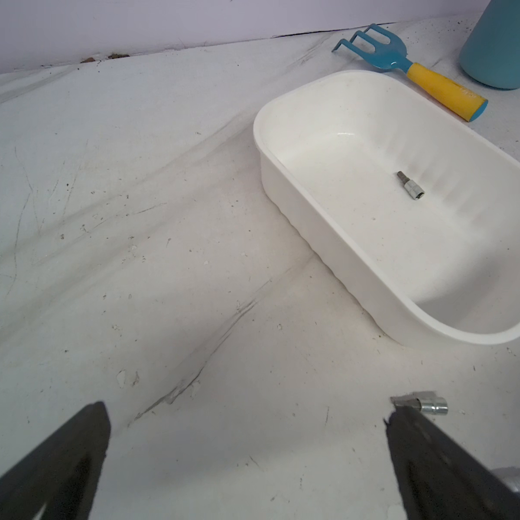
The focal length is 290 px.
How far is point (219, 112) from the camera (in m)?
0.36
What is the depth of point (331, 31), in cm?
45.9
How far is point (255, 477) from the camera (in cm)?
18.7
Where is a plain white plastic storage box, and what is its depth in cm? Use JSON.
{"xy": [456, 264], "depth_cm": 25.9}
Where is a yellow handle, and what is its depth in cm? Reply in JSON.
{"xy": [454, 96], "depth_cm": 35.3}
